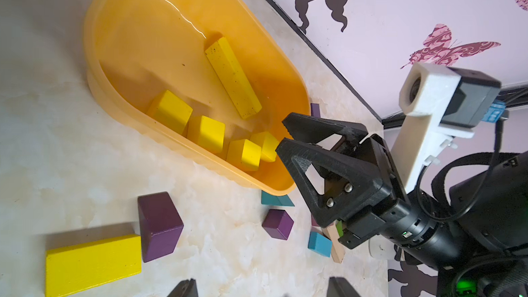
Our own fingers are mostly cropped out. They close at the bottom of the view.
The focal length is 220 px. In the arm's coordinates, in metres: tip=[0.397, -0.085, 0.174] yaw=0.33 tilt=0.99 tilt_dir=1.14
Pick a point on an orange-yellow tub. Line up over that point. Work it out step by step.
Orange-yellow tub: at (158, 16)
Where the gripper would land: (140, 249)
Gap right in the picture ≈ -0.001 m
Gap up in the picture ≈ 0.215 m
Picture right, in the arm's axes = (cos(yaw), sin(yaw)) = (cos(0.33), sin(0.33)) = (0.946, 0.324)
Picture up, in the arm's axes = (-sin(yaw), cos(yaw)) = (-0.324, 0.946)
Move = gap right × picture right + gap up × picture up = -0.001 × (0.946, 0.324) + 0.215 × (-0.324, 0.946) = (-0.071, 0.203) m
Target = tip + move = (0.397, -0.085) + (-0.071, 0.203) = (0.326, 0.118) m
Distance to move = √((-0.071)² + 0.203²) = 0.215 m
Lined up before moving (within 0.02 m)? 0.215 ≥ 0.02, so no
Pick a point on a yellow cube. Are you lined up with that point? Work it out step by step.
Yellow cube: at (169, 110)
Where the gripper would land: (140, 249)
Gap right in the picture ≈ 0.008 m
Gap up in the picture ≈ 0.116 m
Picture right, in the arm's axes = (cos(yaw), sin(yaw)) = (cos(0.33), sin(0.33)) = (0.946, 0.324)
Picture up, in the arm's axes = (-sin(yaw), cos(yaw)) = (-0.324, 0.946)
Move = gap right × picture right + gap up × picture up = 0.008 × (0.946, 0.324) + 0.116 × (-0.324, 0.946) = (-0.030, 0.112) m
Target = tip + move = (0.397, -0.085) + (-0.030, 0.112) = (0.367, 0.027) m
Distance to move = √((-0.030)² + 0.112²) = 0.116 m
Lined up (within 0.02 m)? 0.116 ≥ 0.02, so no
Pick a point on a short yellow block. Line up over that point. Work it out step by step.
Short yellow block: at (82, 266)
Where the gripper would land: (140, 249)
Gap right in the picture ≈ -0.039 m
Gap up in the picture ≈ -0.007 m
Picture right, in the arm's axes = (cos(yaw), sin(yaw)) = (cos(0.33), sin(0.33)) = (0.946, 0.324)
Picture up, in the arm's axes = (-sin(yaw), cos(yaw)) = (-0.324, 0.946)
Move = gap right × picture right + gap up × picture up = -0.039 × (0.946, 0.324) + (-0.007) × (-0.324, 0.946) = (-0.035, -0.019) m
Target = tip + move = (0.397, -0.085) + (-0.035, -0.019) = (0.362, -0.104) m
Distance to move = √((-0.035)² + (-0.019)²) = 0.040 m
Lined up before moving (within 0.02 m)? 0.040 ≥ 0.02, so no
